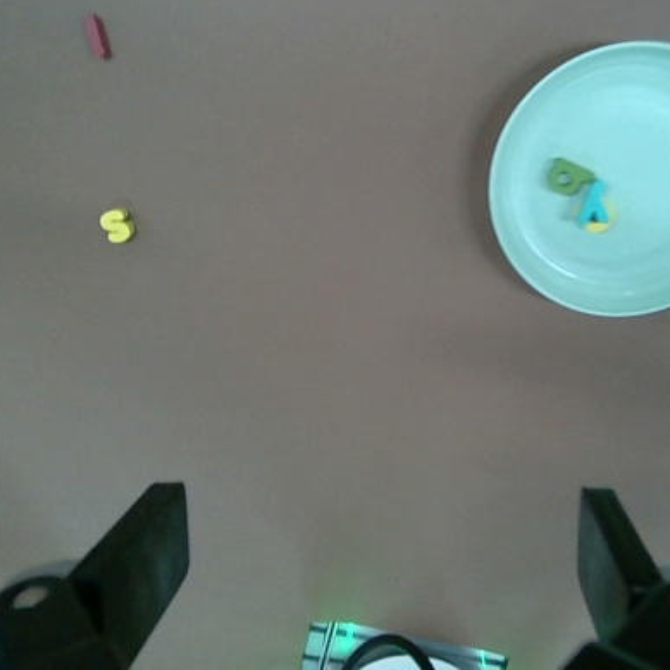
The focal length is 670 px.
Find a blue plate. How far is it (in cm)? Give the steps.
Location: (648, 114)
Opposite edges: (630, 43), (630, 314)
Size in the image = 314 - 43 = 271 px
Real size ~ 19.7 cm
Distance = focal length * real size / size in the image = 670 * 19.7 / 271 = 48.7 cm
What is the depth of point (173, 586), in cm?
14.3
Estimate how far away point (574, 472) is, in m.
0.581
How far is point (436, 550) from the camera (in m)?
0.612
